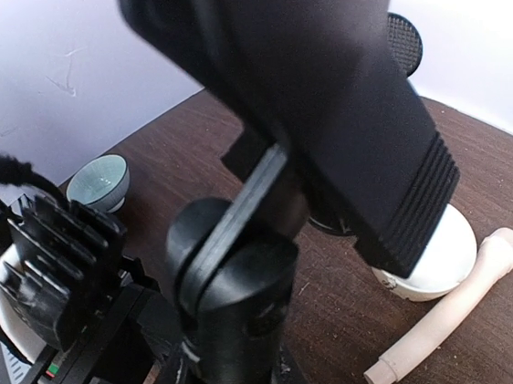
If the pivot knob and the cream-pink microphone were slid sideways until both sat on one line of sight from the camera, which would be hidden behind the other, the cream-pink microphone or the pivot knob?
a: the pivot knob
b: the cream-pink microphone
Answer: b
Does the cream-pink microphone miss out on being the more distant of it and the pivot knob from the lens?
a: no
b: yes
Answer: a
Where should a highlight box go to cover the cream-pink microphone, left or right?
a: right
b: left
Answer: a
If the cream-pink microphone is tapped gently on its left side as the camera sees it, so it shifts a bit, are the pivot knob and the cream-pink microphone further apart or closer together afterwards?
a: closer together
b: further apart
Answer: b
